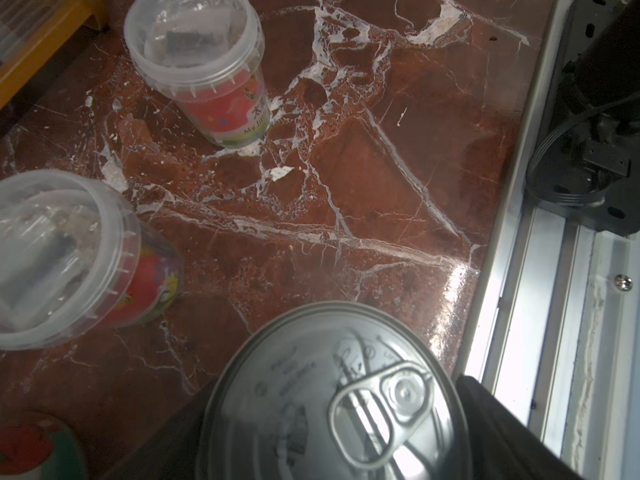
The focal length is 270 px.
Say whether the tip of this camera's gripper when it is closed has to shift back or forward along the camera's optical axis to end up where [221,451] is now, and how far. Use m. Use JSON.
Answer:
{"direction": "back", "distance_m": 0.022}

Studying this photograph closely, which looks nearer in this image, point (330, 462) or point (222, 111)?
point (330, 462)

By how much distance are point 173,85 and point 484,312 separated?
0.210m

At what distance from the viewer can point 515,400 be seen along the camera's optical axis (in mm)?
145

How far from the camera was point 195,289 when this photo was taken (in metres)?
0.174

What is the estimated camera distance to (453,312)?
0.524 feet

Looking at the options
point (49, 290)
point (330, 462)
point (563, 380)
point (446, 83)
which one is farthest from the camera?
point (446, 83)

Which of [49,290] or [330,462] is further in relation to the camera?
[49,290]

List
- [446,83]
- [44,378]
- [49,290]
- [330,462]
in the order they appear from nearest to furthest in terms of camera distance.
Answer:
[330,462] → [49,290] → [44,378] → [446,83]

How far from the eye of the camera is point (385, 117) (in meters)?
0.202

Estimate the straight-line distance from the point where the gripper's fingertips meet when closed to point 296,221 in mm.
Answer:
109

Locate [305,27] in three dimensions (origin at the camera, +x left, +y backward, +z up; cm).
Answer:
(1.2, -23.1, 17.1)

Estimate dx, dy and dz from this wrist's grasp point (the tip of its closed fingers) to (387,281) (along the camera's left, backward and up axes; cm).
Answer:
(-3.5, -7.2, 2.5)

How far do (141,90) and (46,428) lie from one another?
0.693ft

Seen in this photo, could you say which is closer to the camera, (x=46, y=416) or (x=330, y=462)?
(x=330, y=462)

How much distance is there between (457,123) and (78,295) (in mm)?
238

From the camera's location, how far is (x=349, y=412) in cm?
7.4

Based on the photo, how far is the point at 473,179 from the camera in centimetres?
18.3

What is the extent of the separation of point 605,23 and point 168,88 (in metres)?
0.327

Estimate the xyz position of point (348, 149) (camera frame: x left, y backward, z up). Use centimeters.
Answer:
(-2.1, -19.6, 6.2)

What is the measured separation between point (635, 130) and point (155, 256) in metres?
0.312

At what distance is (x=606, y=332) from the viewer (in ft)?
0.489

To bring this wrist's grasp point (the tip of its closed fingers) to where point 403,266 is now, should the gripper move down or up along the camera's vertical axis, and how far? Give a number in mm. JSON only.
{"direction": "up", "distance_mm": 34}

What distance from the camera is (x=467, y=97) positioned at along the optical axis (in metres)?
0.203

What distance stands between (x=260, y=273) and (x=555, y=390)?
0.185 metres

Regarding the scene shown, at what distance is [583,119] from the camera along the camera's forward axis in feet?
0.562

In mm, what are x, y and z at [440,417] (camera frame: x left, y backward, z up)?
(-34, -72, -46)
